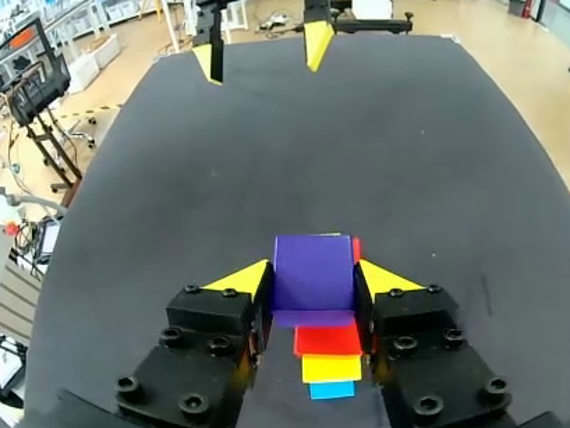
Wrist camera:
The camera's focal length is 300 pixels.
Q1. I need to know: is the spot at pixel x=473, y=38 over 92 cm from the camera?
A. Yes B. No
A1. A.

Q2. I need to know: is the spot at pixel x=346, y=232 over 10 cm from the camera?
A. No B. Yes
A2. B.

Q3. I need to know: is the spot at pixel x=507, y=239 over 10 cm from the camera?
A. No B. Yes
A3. B.

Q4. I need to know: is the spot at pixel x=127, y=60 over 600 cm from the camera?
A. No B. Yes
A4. A.

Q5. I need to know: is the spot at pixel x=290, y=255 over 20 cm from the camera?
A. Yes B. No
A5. B.

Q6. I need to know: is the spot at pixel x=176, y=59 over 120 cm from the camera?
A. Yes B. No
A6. B.

